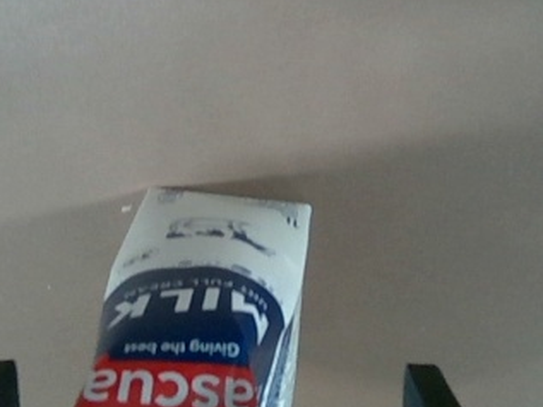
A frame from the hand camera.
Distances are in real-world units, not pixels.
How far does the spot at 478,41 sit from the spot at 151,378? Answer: 206 millimetres
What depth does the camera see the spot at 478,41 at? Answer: 280 millimetres
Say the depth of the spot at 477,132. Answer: 295 millimetres
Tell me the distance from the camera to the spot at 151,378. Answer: 146 millimetres
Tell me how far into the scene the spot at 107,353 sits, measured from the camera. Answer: 156 millimetres
